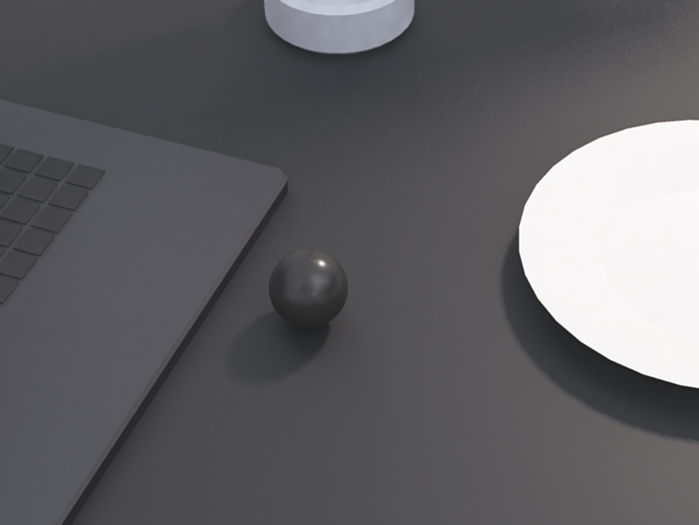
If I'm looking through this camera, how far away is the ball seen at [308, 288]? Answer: 0.90 m.
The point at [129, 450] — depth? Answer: Somewhere near 0.87 m.
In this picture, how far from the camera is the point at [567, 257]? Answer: Close to 0.94 m.
